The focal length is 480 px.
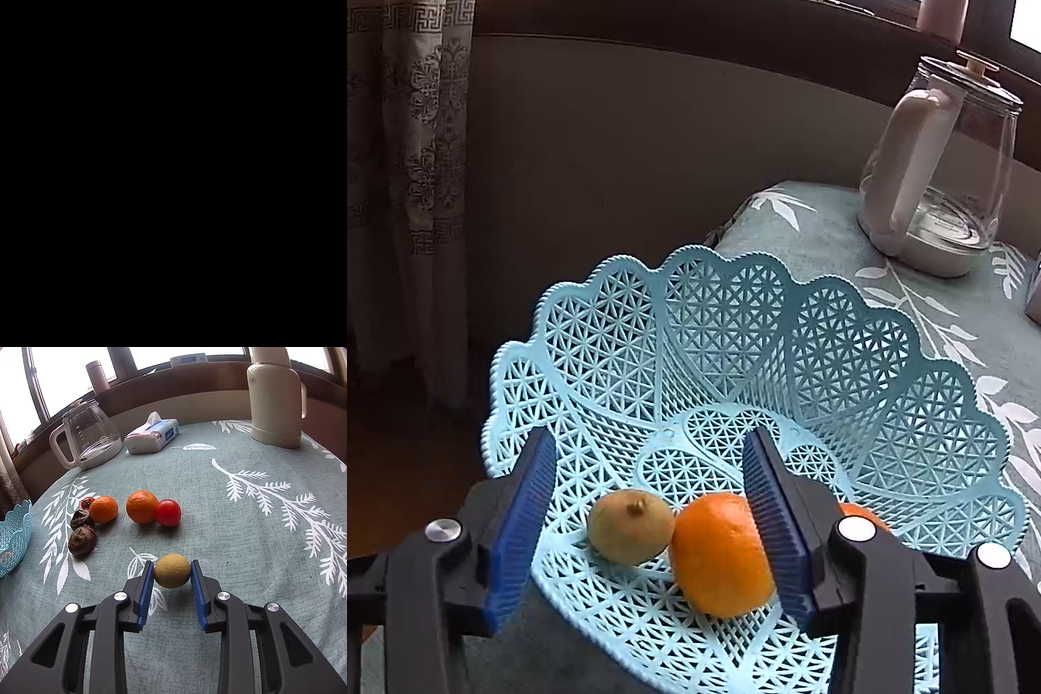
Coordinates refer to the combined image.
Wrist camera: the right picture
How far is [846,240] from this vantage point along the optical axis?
1.345 feet

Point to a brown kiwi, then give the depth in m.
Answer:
(629, 525), 0.139 m

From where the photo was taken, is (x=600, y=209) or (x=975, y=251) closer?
(x=975, y=251)

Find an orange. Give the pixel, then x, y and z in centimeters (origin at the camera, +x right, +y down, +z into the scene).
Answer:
(716,555), at (0.8, 6.5, 13.9)

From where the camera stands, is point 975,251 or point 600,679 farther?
point 975,251

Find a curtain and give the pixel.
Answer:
[380,83]

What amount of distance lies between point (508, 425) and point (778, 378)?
0.487 feet

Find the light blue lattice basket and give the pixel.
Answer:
(728, 339)

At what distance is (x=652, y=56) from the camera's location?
599mm

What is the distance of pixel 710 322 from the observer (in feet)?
0.801

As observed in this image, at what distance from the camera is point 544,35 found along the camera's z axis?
62.6 cm

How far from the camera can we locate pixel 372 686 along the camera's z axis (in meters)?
0.101

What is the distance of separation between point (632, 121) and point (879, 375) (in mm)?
588

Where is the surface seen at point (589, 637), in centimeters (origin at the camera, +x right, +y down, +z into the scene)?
(-2.2, 6.6, 9.2)

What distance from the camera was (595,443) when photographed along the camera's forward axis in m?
0.187

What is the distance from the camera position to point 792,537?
82mm

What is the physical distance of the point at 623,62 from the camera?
0.617m

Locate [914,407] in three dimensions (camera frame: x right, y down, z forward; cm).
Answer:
(11.2, 3.2, 22.3)

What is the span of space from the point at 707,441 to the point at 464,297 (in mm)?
822

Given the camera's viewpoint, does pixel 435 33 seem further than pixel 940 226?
Yes

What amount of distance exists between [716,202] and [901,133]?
40.2 cm
